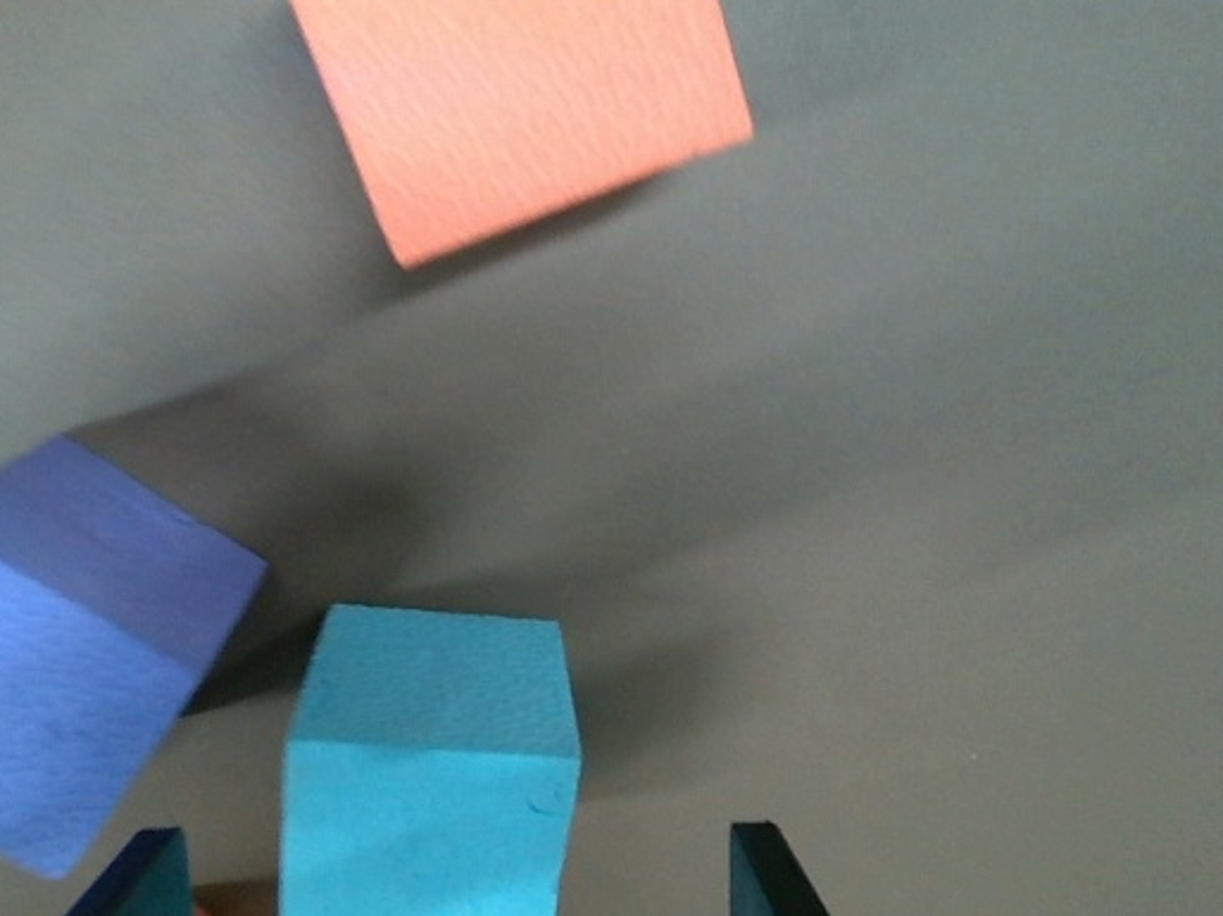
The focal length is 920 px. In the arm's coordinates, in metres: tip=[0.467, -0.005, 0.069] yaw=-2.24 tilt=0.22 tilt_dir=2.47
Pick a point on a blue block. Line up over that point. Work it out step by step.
Blue block: pixel (434, 738)
Where the gripper would land: (465, 774)
Gap right in the image ≈ -0.006 m
Gap up in the image ≈ 0.006 m
Image right, in the arm's axes = (cos(yaw), sin(yaw)) = (cos(-2.24), sin(-2.24)) = (-0.620, -0.784)
Image up, in the arm's axes = (-sin(yaw), cos(yaw)) = (0.784, -0.620)
Move = gap right × image right + gap up × image up = -0.006 × (-0.620, -0.784) + 0.006 × (0.784, -0.620) = (0.008, 0.001) m
New position = tip + move = (0.467, -0.005) + (0.008, 0.001) = (0.475, -0.004) m
Distance to move = √(0.008² + 0.001²) = 0.008 m
Lined up before the move (within 0.02 m)? 0.008 < 0.02, so yes
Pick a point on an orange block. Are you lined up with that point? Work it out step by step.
Orange block: pixel (524, 72)
Where the gripper would land: (465, 774)
Gap right in the image ≈ 0.013 m
Gap up in the image ≈ 0.127 m
Image right, in the arm's axes = (cos(yaw), sin(yaw)) = (cos(-2.24), sin(-2.24)) = (-0.620, -0.784)
Image up, in the arm's axes = (-sin(yaw), cos(yaw)) = (0.784, -0.620)
Move = gap right × image right + gap up × image up = 0.013 × (-0.620, -0.784) + 0.127 × (0.784, -0.620) = (0.092, -0.089) m
New position = tip + move = (0.467, -0.005) + (0.092, -0.089) = (0.559, -0.094) m
Distance to move = √(0.092² + (-0.089)²) = 0.128 m
Lined up (within 0.02 m)? 0.128 ≥ 0.02, so no
